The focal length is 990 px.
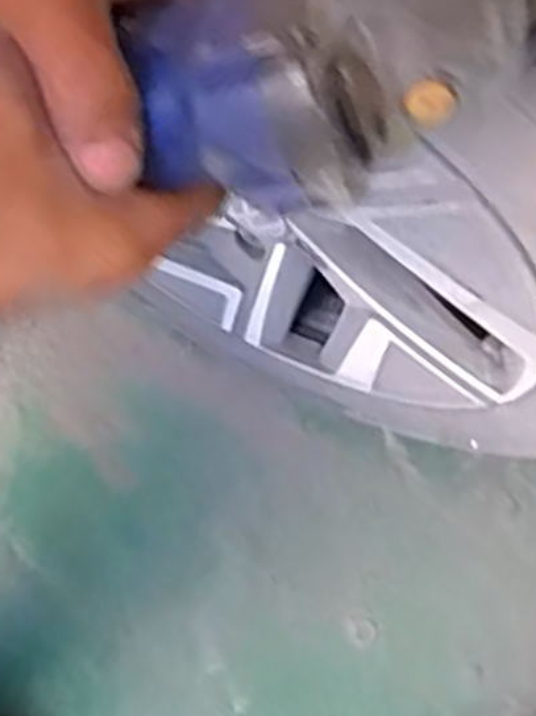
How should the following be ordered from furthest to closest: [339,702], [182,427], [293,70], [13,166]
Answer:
[182,427] > [339,702] > [13,166] > [293,70]

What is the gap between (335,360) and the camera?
0.869 m

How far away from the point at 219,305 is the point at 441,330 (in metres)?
0.275

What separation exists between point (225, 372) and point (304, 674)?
283mm

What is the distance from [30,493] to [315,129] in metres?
0.784

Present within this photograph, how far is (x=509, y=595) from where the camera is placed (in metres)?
0.911

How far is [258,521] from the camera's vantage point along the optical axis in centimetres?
94.9

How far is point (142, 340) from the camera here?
1013mm

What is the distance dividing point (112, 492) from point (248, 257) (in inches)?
11.97

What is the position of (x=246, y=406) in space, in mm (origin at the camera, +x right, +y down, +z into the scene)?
(-20, 46, 984)

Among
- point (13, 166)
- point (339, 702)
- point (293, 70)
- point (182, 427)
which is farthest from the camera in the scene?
point (182, 427)

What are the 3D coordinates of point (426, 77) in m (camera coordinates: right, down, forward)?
(0.045, -0.080, 0.276)

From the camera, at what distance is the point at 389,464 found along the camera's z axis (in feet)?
3.131

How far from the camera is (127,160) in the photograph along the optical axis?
0.280 meters

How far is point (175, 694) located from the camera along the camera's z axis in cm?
89.7

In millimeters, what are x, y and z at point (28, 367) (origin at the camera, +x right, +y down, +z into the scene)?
(-245, 8, 1028)

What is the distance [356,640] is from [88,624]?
0.238 metres

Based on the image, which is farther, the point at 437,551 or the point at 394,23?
the point at 437,551

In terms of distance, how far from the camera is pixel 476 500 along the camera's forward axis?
0.942m

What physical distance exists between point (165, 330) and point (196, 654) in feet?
0.995

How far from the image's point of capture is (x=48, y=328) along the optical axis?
1.028 metres

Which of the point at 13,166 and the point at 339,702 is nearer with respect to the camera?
the point at 13,166
